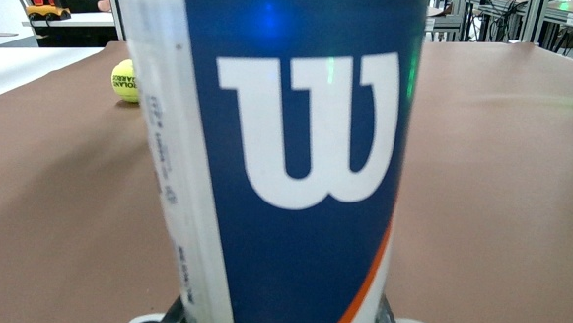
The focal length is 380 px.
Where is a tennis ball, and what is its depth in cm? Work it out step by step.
Location: (123, 79)
Edges: (120, 63), (127, 101)
Size in pixels = √((127 - 120)² + (101 - 63)²) = 39 px
Physical size ≈ 6.1 cm
Distance = focal length × physical size / size in pixels = 380 × 6.1 / 39 = 59.4 cm
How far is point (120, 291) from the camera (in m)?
0.267
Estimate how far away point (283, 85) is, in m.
0.072
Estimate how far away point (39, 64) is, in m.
0.884
